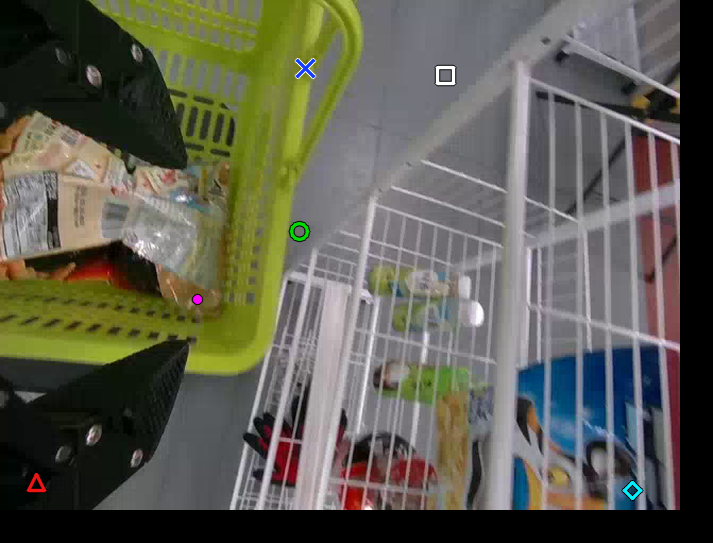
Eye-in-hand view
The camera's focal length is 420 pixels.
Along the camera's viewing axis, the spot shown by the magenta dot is 0.376 m out.
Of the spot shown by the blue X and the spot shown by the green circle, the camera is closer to the spot shown by the blue X.
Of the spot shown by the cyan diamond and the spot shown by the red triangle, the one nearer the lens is the spot shown by the red triangle.
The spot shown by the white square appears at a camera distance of 1.494 m.
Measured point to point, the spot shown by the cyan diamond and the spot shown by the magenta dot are 0.390 m apart.
